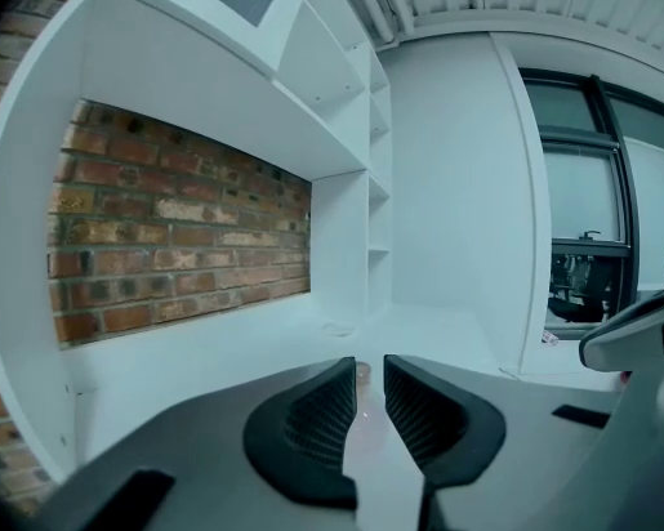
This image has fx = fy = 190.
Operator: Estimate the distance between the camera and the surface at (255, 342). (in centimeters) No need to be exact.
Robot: approximately 47 cm
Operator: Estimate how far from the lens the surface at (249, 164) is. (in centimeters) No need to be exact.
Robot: approximately 56 cm
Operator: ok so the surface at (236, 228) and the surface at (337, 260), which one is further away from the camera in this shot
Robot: the surface at (337, 260)
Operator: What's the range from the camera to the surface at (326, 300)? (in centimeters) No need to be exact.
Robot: approximately 68 cm
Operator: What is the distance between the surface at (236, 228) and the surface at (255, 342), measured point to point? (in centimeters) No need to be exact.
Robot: approximately 32 cm
